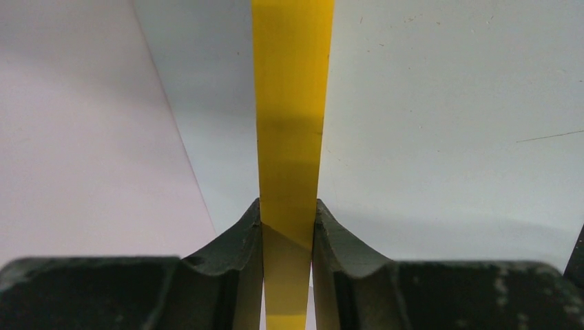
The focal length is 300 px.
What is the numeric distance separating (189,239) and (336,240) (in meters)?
0.749

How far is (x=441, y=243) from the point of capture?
0.433m

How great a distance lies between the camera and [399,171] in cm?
41.5

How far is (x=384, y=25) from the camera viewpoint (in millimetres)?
334

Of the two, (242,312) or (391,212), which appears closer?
(242,312)

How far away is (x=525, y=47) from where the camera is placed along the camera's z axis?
0.276 meters

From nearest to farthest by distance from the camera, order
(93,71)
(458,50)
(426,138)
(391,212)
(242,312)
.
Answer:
(242,312), (458,50), (426,138), (391,212), (93,71)

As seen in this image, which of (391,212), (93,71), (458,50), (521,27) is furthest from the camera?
(93,71)

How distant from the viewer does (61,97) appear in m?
0.495

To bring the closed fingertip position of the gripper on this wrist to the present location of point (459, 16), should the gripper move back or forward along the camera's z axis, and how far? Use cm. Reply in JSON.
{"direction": "forward", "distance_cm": 14.2}

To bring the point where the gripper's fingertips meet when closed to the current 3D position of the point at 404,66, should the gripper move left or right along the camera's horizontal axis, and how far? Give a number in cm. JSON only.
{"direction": "right", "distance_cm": 13.0}

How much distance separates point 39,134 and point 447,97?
60.8 centimetres

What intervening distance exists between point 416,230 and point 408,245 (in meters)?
0.038

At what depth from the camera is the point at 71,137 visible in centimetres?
51.6

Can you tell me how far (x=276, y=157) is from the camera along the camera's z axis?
0.298ft

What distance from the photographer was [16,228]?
1.558ft

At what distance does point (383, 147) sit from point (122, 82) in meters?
0.502

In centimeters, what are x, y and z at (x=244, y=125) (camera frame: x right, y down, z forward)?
(-9.1, -7.4, 54.9)

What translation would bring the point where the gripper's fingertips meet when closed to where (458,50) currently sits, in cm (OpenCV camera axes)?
(17.3, -13.9, 15.7)

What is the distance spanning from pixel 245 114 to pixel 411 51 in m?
0.299

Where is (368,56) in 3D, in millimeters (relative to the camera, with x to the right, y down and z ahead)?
(90, -133, 361)

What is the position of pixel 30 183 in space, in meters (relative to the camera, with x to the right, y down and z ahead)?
(-0.432, 0.029, 0.481)

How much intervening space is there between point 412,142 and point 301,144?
0.332 metres

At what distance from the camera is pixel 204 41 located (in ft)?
1.647

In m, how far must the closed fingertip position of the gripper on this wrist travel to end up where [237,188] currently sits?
0.534

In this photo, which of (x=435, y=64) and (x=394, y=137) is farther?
(x=394, y=137)
